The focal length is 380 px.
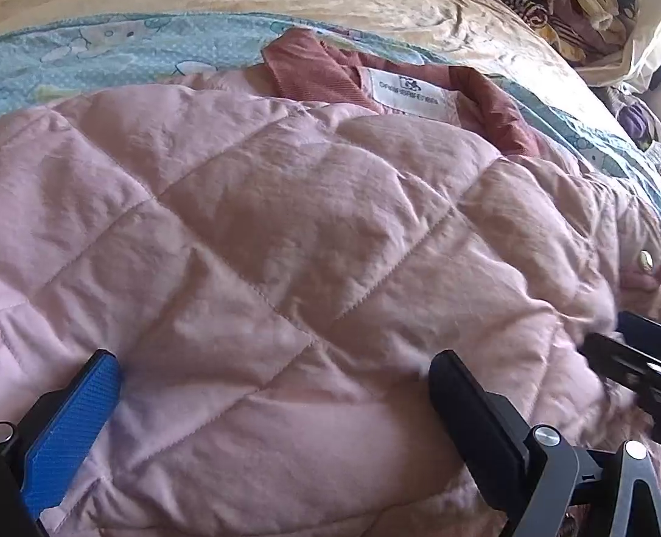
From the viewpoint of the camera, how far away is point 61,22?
26.0 centimetres

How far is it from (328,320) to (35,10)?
0.549 metres

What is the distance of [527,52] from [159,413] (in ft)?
2.924

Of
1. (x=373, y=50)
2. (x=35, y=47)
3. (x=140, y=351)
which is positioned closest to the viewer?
(x=140, y=351)

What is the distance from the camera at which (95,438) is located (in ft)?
0.238

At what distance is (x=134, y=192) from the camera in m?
0.107

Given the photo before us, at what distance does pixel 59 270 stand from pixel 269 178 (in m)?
0.073

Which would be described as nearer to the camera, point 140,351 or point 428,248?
point 140,351

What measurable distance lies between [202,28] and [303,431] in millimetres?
357

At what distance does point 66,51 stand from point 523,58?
0.759 m

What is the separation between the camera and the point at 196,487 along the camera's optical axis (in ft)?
0.231

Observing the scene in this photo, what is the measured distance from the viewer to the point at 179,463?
7.3 cm

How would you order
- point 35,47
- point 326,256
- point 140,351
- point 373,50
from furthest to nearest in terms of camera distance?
1. point 373,50
2. point 35,47
3. point 326,256
4. point 140,351

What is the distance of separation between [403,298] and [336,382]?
3.2 cm

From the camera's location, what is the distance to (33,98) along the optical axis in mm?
197

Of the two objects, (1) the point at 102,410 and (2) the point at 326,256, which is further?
(2) the point at 326,256

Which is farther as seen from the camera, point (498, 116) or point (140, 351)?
point (498, 116)

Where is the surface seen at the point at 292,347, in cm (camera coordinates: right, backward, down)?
(-1.0, -9.5, 2.1)

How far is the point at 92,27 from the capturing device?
0.266m

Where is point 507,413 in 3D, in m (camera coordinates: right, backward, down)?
(0.044, -0.079, 0.035)

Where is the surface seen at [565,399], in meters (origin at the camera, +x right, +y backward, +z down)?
(0.079, -0.101, 0.043)

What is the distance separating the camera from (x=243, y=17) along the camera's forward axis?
315 mm

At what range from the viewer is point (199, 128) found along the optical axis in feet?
0.413
